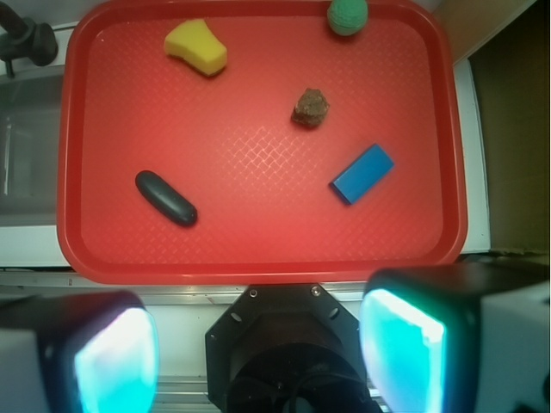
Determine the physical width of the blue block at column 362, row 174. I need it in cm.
3.0cm
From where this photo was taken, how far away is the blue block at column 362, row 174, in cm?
27.4cm
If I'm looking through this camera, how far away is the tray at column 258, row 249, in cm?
28.0cm
